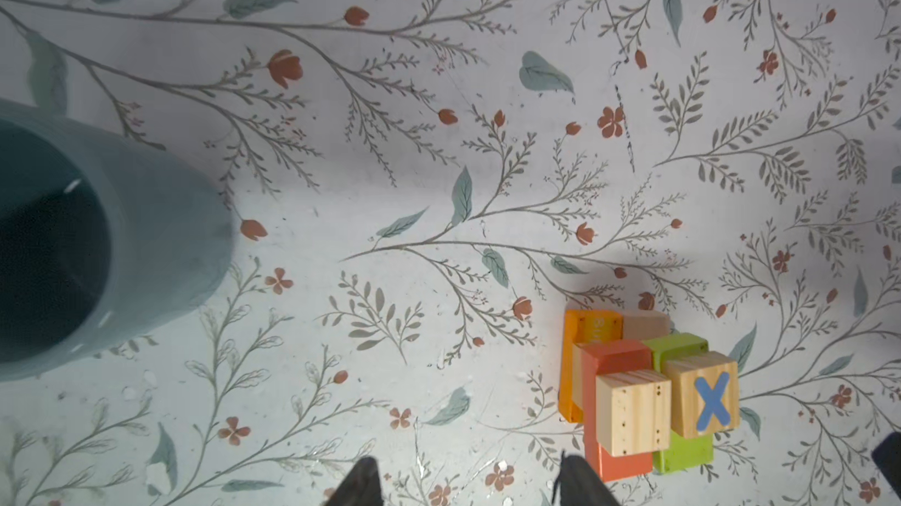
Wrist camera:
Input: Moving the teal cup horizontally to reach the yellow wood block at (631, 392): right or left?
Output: Right
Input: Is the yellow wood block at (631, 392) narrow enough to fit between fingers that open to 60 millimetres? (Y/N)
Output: Y
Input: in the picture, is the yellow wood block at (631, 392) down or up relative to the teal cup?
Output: Down
